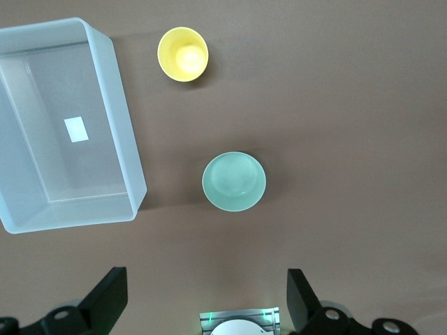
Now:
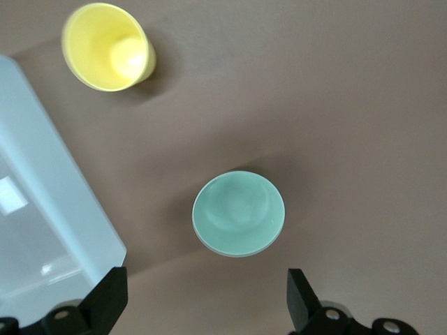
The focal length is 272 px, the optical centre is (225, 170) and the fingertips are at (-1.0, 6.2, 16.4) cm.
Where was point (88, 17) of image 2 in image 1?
[174, 32]
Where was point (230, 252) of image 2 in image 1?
[221, 207]
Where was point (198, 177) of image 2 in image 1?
[212, 150]
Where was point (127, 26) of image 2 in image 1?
[195, 41]
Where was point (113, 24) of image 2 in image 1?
[186, 37]
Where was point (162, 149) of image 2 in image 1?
[193, 125]
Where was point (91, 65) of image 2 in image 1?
[166, 59]
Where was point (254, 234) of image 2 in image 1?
[240, 200]
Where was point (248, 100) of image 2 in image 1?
[261, 107]
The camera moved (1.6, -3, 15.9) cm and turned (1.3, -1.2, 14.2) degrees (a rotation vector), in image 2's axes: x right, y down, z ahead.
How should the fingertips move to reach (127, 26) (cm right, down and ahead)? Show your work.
Match in image 1: (195, 41)
Lens distortion: small
Corrected for the turn = (195, 41) rotated by (-1.3, 1.2, -14.2) degrees = (171, 59)
Disparity in x = 171 - 127 = 44 px
Pixels from centre = 171 - 225 = -54 px
Depth = (focal length * move right - pixels from centre * move ahead) / disparity = (272 * 1.6 - (-54) * 15.9) / 44 = (435.2 - (-858.6)) / 44 = 1293.8 / 44 = 29.4 cm
Right of the camera ≈ -10.7 cm
Down from the camera ≈ -15.8 cm
From the fingertips = (right, down, depth) - fingertips = (-10.7, -15.8, 29.4) - (-1.0, 6.2, 16.4) = (-9.7, -22.0, 13.0) cm
Is that point where the fingertips would close? no
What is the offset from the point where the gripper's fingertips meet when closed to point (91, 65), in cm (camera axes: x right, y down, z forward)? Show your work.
Match in image 1: (166, 59)
Lens distortion: small
Corrected for the turn = (166, 59) rotated by (-1.3, 1.2, -14.2) degrees = (148, 83)
Disparity in x = 148 - 91 = 57 px
Pixels from centre = 148 - 225 = -77 px
Depth = (focal length * move right - pixels from centre * move ahead) / disparity = (272 * 1.6 - (-77) * 15.9) / 57 = (435.2 - (-1224.3)) / 57 = 1659.5 / 57 = 29.1 cm
Right of the camera ≈ -14.5 cm
Down from the camera ≈ -11.4 cm
From the fingertips = (right, down, depth) - fingertips = (-14.5, -11.4, 29.1) - (-1.0, 6.2, 16.4) = (-13.5, -17.6, 12.7) cm
Is that point where the fingertips would close? no
